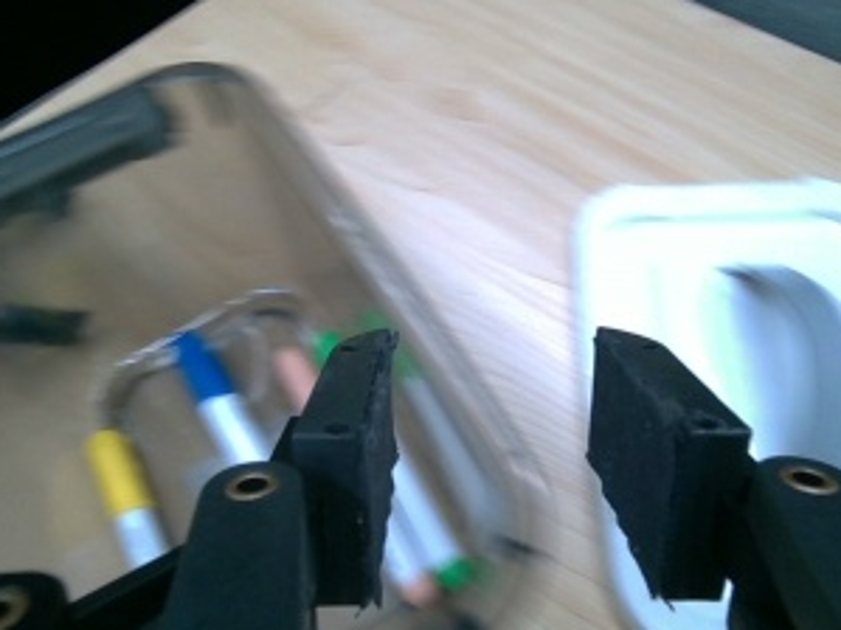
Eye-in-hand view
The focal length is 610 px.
The estimated width of the yellow cap is 1.9 cm.
